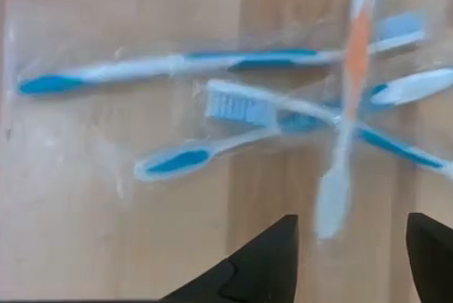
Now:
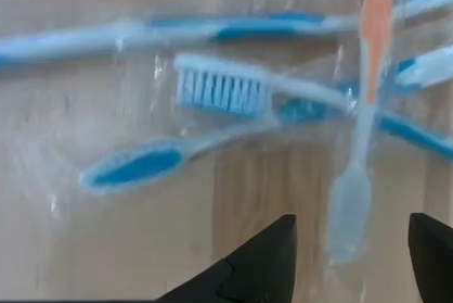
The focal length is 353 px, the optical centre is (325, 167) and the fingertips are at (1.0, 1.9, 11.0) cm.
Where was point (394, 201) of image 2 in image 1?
[370, 195]
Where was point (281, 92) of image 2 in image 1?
[283, 109]
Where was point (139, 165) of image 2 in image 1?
[178, 160]
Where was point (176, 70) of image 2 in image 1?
[207, 91]
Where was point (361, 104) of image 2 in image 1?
[343, 119]
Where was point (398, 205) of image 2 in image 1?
[373, 199]
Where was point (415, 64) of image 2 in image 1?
[387, 88]
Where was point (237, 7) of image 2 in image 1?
[251, 44]
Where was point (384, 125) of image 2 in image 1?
[360, 135]
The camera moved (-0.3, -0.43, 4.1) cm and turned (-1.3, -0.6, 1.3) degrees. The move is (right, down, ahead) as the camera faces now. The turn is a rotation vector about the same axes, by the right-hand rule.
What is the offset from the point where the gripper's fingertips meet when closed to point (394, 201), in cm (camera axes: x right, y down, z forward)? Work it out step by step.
Same point in image 1: (370, 195)
Lens distortion: small
With the camera's turn undone = (370, 195) rotated by (1.3, 0.6, -1.3) degrees = (374, 186)
Parallax in x = 374 − 394 = -20 px
Pixels from centre = 374 − 325 = 49 px
Depth = (focal length × move right − pixels from centre × move ahead) / parallax = (353 × (-0.3) − 49 × 4.1) / (-20) = (-105.9 − 200.9) / (-20) = -306.8 / (-20) = 15.3 cm
Right of the camera = (x − centre x) × depth / focal length = (394 − 325) × 15.3 / 353 = 3.0 cm
Down from the camera = (y − centre y) × depth / focal length = (201 − 167) × 15.3 / 353 = 1.5 cm
From the fingertips = (right, down, depth) − fingertips = (3.0, 1.5, 15.3) − (1.0, 1.9, 11.0) = (2.0, -0.4, 4.3) cm
Is that point where the fingertips would close? no
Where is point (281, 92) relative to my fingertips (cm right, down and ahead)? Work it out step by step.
Same point in image 1: (283, 109)
Lens distortion: small
With the camera's turn undone = (283, 109) rotated by (1.3, 0.6, -1.3) degrees = (285, 102)
Parallax in y = 102 − 92 = 10 px
Pixels from centre = 102 − 167 = -65 px
Depth = (focal length × move down − pixels from centre × move ahead) / parallax = (353 × (-0.43) − (-65) × 4.1) / 10 = (-151.79 − (-266.5)) / 10 = 114.71 / 10 = 11.5 cm
Right of the camera = (x − centre x) × depth / focal length = (281 − 325) × 11.5 / 353 = -1.4 cm
Down from the camera = (y − centre y) × depth / focal length = (92 − 167) × 11.5 / 353 = -2.4 cm
From the fingertips = (right, down, depth) − fingertips = (-1.4, -2.4, 11.5) − (1.0, 1.9, 11.0) = (-2.4, -4.3, 0.5) cm
Is that point where the fingertips would close? no
